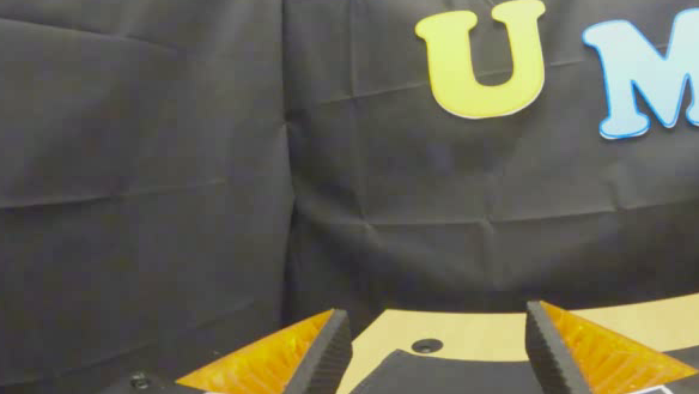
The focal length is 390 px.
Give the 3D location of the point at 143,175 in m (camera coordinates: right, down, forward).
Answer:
(-0.555, -0.038, 0.910)

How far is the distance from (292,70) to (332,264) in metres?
0.792

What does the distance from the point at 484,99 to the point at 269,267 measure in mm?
897

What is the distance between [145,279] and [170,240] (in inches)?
5.87

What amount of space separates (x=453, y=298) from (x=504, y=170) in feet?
1.339

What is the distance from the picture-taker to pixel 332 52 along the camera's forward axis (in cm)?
118.3

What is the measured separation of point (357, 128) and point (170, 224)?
63.0 cm

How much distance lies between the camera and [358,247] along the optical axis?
1.154m

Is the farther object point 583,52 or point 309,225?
point 309,225

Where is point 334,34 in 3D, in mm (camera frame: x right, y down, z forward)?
(-70, -615, 1176)

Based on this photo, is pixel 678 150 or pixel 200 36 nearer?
pixel 678 150

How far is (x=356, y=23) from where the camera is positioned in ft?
3.645

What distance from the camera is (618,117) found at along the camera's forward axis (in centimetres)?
63.4

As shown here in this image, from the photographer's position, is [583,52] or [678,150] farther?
[583,52]

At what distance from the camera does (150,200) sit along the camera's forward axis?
0.921 metres

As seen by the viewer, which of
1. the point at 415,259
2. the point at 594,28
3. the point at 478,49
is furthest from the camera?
the point at 415,259

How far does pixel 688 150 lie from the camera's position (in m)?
0.545

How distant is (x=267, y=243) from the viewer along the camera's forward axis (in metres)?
1.253

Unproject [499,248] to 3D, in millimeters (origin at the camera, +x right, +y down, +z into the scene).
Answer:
(349, 150, 850)

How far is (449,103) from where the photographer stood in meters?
0.902

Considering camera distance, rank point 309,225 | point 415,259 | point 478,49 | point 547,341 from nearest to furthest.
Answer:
point 547,341 → point 478,49 → point 415,259 → point 309,225

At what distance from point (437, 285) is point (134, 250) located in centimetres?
79.2

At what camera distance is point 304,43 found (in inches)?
50.57
